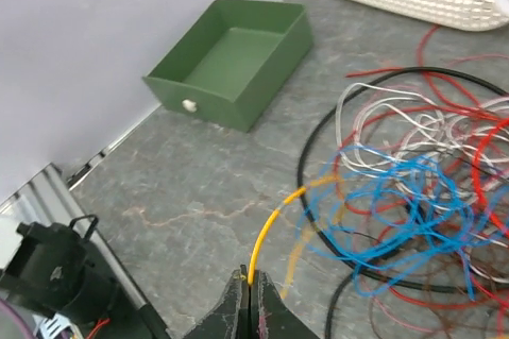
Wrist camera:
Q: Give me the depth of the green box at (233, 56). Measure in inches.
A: It's 26.6 in away.
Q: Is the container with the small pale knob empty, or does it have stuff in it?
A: It looks empty
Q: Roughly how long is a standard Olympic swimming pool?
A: 50 metres
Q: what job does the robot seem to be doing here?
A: Picking up or sorting wires
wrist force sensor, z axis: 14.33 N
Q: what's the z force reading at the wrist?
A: The wrist z force reads 14.33 N.
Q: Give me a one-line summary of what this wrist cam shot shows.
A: A gripper holds a yellow wire over a grey surface, with a tangle of red, blue, white and black wires on the right, an open green box at the top and some black equipment at the lower left.
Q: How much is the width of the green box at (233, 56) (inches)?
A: About 8.6 in, judging by the image.
